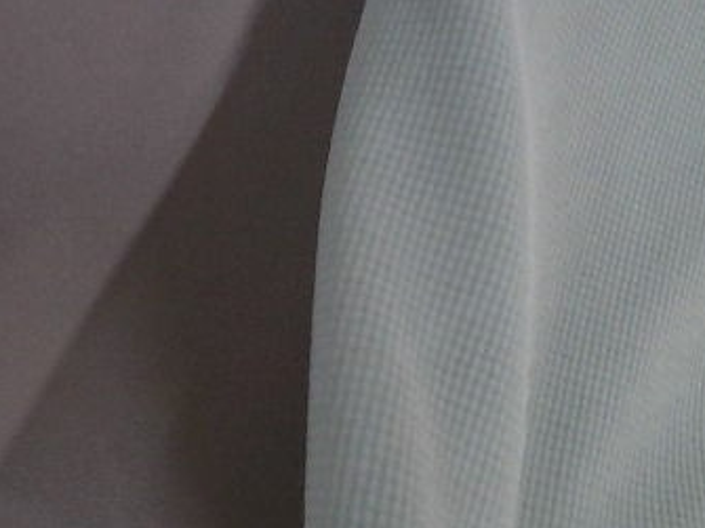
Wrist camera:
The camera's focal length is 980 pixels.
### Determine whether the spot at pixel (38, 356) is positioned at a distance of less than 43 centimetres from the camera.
Yep.

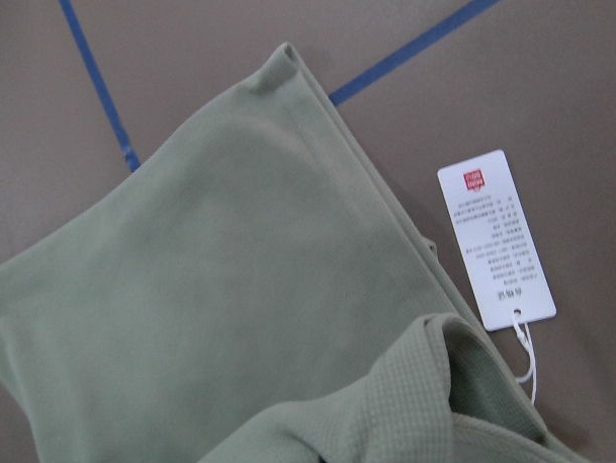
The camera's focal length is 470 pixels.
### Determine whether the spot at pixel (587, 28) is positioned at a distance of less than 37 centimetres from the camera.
Yep.

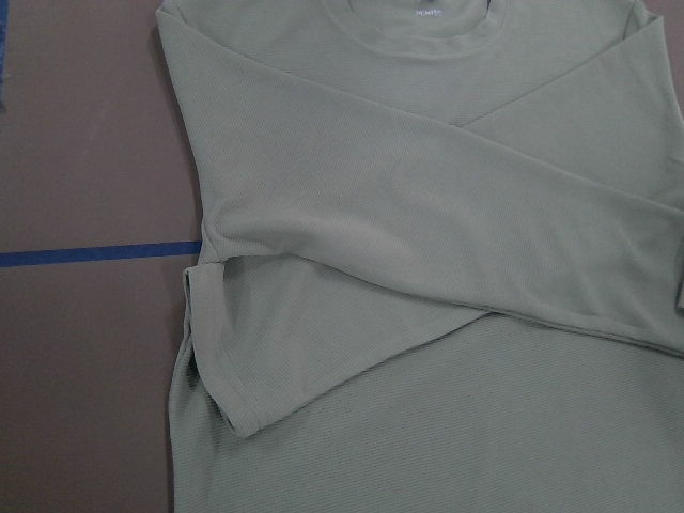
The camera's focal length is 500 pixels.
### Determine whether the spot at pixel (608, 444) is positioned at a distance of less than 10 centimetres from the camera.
Nope.

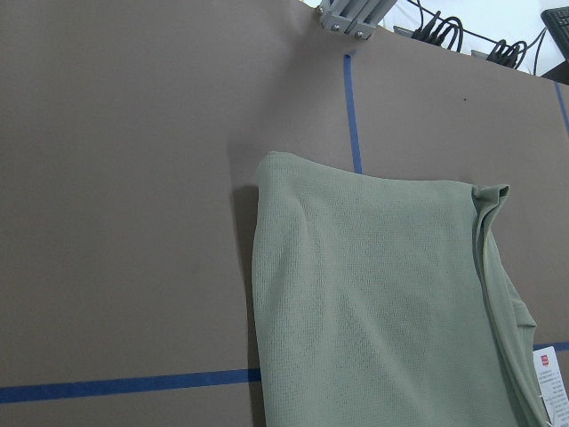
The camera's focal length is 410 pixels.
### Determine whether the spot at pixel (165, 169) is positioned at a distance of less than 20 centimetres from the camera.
Nope.

